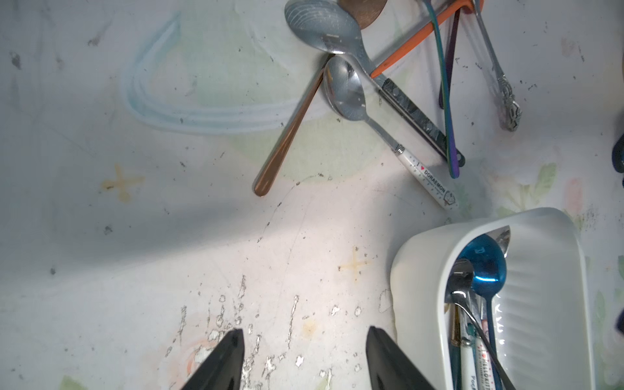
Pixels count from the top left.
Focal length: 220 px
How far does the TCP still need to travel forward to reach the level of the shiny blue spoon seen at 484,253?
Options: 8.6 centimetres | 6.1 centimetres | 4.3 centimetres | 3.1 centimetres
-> 8.6 centimetres
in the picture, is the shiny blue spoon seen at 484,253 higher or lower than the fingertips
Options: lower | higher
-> higher
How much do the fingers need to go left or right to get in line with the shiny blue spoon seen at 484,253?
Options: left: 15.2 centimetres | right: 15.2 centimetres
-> right: 15.2 centimetres
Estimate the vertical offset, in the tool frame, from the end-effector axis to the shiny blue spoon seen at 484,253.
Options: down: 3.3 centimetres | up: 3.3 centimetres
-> down: 3.3 centimetres
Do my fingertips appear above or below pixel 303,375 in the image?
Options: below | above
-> above
